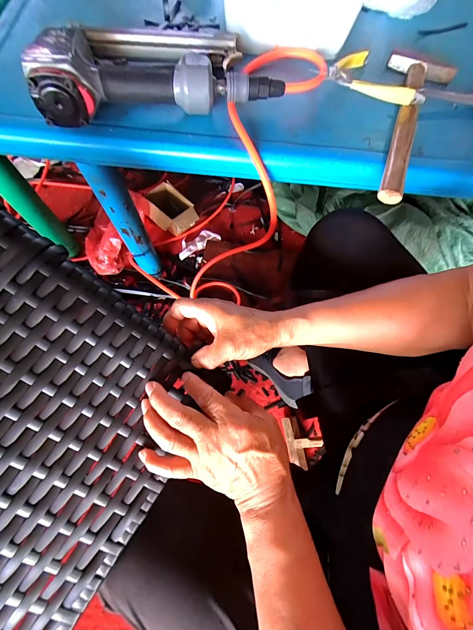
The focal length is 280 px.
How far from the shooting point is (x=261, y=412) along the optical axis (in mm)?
267

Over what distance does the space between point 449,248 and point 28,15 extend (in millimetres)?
1021

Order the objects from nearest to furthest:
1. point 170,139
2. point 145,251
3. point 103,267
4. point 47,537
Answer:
point 47,537 < point 170,139 < point 145,251 < point 103,267

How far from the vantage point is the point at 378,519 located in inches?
8.25

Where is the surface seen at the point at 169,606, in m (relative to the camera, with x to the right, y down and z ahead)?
(-0.057, 0.248, 0.236)

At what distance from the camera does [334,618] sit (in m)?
0.19

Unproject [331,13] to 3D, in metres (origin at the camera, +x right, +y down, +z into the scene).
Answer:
(0.130, -0.416, 0.382)

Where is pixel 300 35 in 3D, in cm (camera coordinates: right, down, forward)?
(10.1, -43.7, 43.5)

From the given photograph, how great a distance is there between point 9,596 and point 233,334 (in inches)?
10.65

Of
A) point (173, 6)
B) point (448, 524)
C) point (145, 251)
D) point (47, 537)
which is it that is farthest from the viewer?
point (145, 251)

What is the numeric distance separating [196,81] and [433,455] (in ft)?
1.38

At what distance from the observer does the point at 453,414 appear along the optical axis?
0.607 ft

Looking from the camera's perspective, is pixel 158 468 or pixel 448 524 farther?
pixel 158 468

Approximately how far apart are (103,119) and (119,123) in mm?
19

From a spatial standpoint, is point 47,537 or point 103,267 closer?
point 47,537

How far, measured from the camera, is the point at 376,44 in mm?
421

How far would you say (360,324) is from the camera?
27.9 centimetres

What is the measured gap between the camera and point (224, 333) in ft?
0.87

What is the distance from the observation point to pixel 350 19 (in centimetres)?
39.2

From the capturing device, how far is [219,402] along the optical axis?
249 mm

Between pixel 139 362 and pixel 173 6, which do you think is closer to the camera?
pixel 139 362

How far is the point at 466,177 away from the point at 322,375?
31.0 cm

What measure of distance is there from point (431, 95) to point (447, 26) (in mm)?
214
